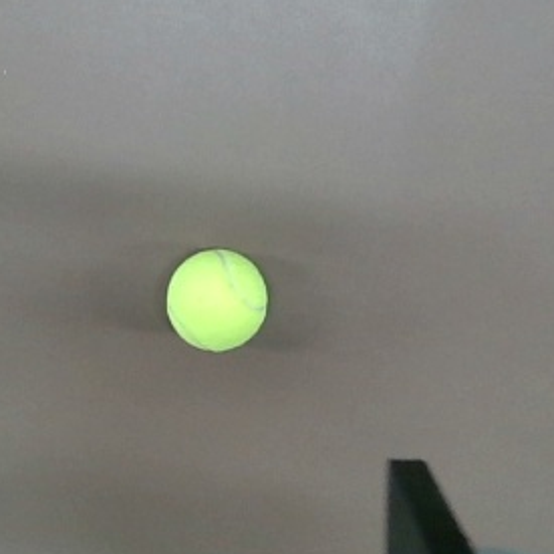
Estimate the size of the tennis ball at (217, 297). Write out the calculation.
Actual span: about 6.5 cm
Edge pixels: (217, 250), (217, 351)
Span in the image = 351 - 250 = 101 px
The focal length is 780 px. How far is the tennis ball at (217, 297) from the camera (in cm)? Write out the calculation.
Distance = focal length * actual span / span in the image = 780 * 6.5 / 101 = 50.2 cm
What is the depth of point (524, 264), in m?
0.55
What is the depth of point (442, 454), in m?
0.57
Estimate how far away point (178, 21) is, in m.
0.51
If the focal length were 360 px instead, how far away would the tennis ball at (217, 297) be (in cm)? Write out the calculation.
Distance = focal length * actual span / span in the image = 360 * 6.5 / 101 = 23.2 cm
